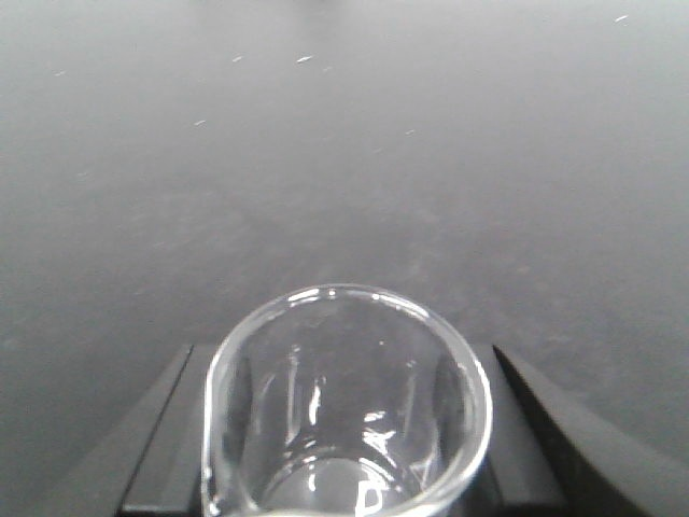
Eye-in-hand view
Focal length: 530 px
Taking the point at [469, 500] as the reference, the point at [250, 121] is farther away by 226 mm.
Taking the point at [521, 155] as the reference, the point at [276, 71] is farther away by 71 mm.
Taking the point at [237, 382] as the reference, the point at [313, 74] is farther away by 255 mm.
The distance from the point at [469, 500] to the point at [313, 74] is 316 mm.
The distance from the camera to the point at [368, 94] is 339 mm.
